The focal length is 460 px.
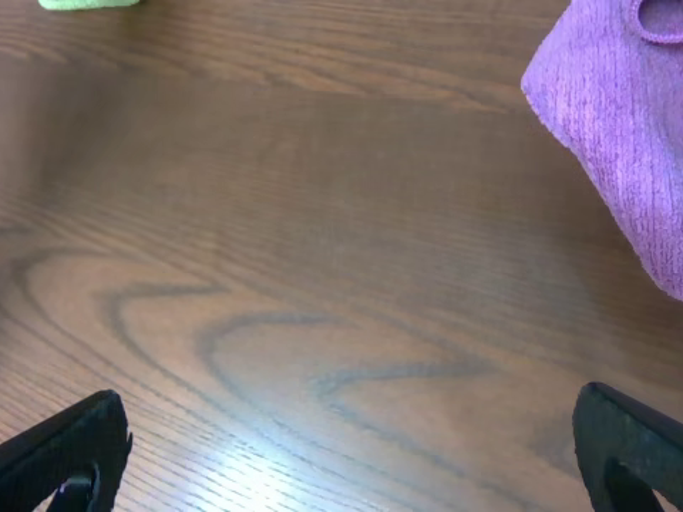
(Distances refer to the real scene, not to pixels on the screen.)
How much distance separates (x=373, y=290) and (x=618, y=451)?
0.242 m

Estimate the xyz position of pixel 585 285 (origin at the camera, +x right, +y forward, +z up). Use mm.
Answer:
(150, 283, -18)

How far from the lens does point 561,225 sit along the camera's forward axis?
297 millimetres

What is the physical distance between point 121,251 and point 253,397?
0.570 feet

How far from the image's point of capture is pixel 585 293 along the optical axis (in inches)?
11.07

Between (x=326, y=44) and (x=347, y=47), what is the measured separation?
0.020m

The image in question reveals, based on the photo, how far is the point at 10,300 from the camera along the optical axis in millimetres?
401

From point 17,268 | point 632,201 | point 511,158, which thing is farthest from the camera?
point 17,268

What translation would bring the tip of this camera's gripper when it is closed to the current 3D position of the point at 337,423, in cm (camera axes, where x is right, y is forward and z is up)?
(-0.2, 20.2, -7.3)

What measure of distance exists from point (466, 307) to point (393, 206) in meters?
0.088

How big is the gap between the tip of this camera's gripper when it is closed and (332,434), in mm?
216

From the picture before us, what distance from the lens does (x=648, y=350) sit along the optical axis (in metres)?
0.263

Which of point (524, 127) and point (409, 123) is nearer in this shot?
point (524, 127)

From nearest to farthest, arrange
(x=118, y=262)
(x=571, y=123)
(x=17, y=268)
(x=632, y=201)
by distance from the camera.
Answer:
(x=632, y=201) < (x=571, y=123) < (x=118, y=262) < (x=17, y=268)

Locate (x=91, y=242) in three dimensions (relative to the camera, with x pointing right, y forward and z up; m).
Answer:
(-0.216, 0.397, 0.012)

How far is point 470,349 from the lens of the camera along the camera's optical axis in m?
0.289

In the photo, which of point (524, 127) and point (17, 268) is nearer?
point (524, 127)

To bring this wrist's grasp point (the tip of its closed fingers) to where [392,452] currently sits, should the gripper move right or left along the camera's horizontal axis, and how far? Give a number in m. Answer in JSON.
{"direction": "right", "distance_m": 0.031}

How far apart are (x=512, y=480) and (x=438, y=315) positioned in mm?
103

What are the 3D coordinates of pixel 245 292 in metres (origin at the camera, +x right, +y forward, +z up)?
(-0.071, 0.343, -0.027)

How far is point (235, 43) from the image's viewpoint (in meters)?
0.424

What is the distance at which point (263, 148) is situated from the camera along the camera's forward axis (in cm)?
37.8

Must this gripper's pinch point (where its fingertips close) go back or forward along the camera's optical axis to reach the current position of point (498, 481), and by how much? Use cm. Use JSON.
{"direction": "forward", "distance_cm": 16.8}

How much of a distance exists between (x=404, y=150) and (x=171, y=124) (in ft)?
0.708

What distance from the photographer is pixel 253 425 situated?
0.311m

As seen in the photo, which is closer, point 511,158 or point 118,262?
point 511,158

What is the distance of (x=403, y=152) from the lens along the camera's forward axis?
0.344 m
